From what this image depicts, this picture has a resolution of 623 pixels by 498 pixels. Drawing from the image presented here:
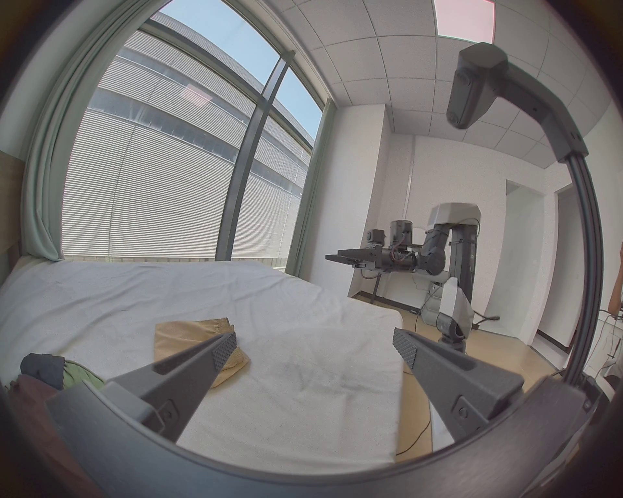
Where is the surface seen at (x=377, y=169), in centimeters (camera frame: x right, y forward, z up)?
(89.7, 204.9, 108.1)

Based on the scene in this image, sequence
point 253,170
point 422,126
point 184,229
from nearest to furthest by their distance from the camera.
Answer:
point 184,229
point 253,170
point 422,126

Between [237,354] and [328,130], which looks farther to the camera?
[328,130]

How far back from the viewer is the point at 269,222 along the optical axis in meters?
1.915

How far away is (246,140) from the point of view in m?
1.398

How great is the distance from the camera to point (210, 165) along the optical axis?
1.220m

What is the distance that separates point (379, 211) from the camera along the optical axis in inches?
101.73

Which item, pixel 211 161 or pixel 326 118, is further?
pixel 326 118

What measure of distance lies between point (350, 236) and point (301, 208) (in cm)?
72.8

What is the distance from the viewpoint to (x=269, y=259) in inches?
80.42

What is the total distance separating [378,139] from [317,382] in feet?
8.510

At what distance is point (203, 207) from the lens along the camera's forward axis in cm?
128.1

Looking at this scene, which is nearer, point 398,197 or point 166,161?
point 166,161

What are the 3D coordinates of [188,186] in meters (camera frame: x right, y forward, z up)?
(-0.981, 1.107, 0.498)

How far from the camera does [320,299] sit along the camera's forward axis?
1.068 m

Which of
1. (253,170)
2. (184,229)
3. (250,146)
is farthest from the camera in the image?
(253,170)

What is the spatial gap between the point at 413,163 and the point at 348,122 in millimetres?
1266

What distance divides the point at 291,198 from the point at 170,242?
152.7 cm

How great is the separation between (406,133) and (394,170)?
2.634 feet

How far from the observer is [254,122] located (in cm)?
137.6

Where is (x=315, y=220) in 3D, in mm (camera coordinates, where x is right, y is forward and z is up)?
(58, 2298, 398)

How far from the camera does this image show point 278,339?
0.557 meters

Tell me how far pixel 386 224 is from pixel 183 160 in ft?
8.767
